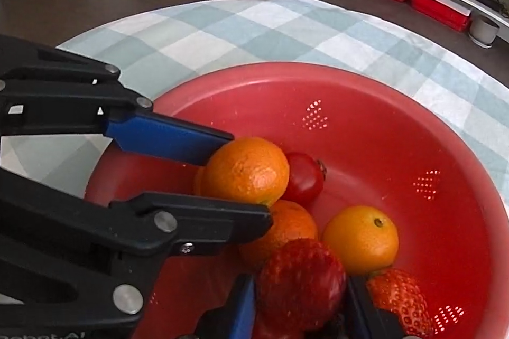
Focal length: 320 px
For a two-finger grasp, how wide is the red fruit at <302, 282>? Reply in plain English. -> About 31mm across.
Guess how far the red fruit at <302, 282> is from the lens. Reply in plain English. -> The red fruit at <302, 282> sits about 105mm away.
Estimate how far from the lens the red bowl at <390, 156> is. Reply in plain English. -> It's roughly 190mm from the lens.
